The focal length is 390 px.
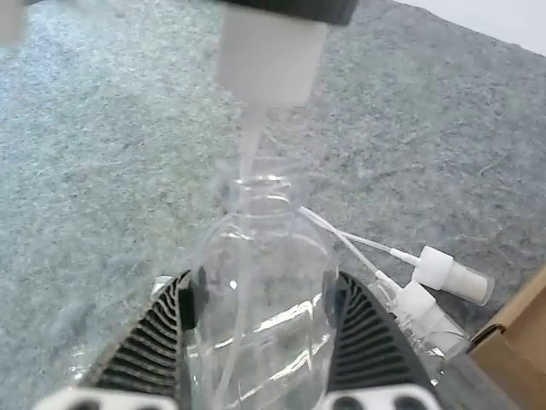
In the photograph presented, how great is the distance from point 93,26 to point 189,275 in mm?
397

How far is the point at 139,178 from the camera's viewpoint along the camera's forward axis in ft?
0.98

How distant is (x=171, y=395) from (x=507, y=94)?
0.36 m

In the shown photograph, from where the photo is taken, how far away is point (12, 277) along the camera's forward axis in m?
0.27

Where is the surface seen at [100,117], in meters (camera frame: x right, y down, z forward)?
(-0.147, -0.073, 0.339)

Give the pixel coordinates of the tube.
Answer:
(245, 154)

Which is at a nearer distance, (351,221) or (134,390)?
(134,390)

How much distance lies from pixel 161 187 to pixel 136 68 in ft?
0.48

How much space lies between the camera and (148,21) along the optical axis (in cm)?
41.0

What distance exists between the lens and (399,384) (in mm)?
81

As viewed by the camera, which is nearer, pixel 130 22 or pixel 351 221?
pixel 351 221

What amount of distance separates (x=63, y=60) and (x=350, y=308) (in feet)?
1.32

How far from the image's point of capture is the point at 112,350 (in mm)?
86

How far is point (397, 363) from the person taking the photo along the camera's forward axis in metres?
0.09

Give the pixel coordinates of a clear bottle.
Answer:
(257, 257)

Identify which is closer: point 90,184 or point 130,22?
point 90,184

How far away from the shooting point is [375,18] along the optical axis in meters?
0.41

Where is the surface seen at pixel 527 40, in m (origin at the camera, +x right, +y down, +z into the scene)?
(0.245, -0.153, 0.366)

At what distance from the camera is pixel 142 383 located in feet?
0.27
